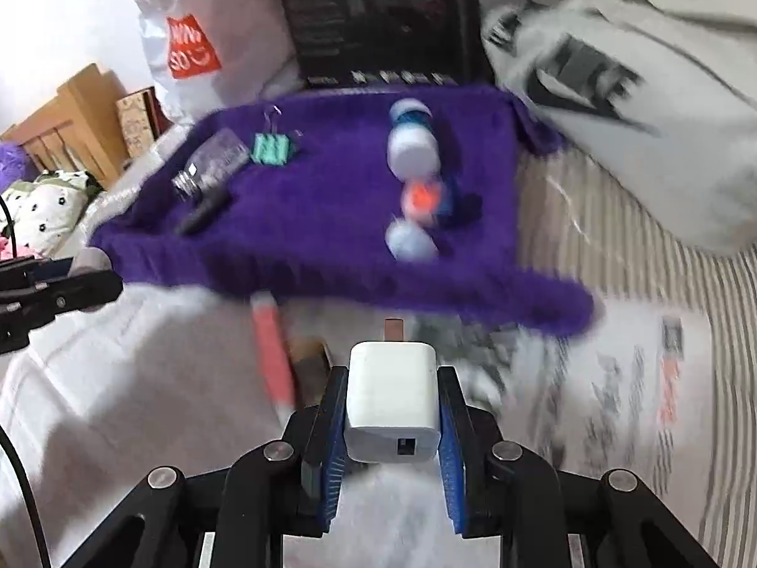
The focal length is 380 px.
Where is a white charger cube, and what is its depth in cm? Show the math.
Position in the image: (392, 395)
Opposite edges: (346, 402), (438, 402)
Size in the image = 438 - 346 = 92 px
True size ≈ 2.5 cm
Distance = focal length · true size / size in the image = 380 · 2.5 / 92 = 10.3 cm
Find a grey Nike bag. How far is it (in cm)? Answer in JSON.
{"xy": [663, 51], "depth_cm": 16.6}
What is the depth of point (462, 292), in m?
0.189
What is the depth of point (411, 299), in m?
0.206
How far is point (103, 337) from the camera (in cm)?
24.4
